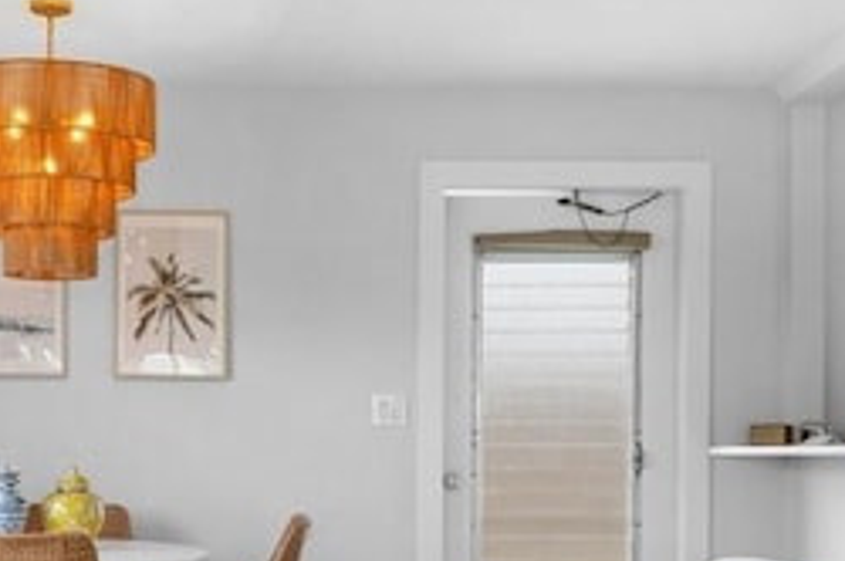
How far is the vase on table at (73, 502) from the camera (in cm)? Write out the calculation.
Edges: (73, 468), (73, 534)
Physical span ≈ 19.0 cm
Apparent span = 534 - 468 = 66 px
Focal length ≈ 1460 px
Distance = focal length * physical span / apparent span = 1460 * 19.0 / 66 = 420.3 cm
